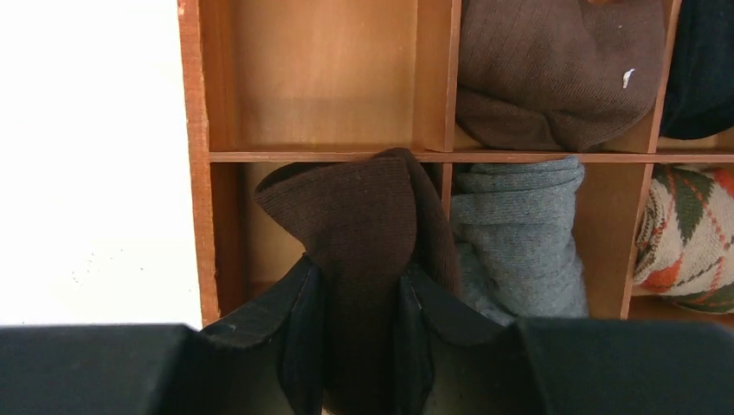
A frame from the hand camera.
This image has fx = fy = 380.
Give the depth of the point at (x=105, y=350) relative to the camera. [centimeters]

3 cm

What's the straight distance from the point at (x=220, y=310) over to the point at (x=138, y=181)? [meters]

0.08 m

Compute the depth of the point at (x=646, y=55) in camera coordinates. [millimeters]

135 mm

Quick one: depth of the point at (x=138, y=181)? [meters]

0.17 m

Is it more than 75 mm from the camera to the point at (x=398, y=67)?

yes

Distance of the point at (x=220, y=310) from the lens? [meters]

0.14 m

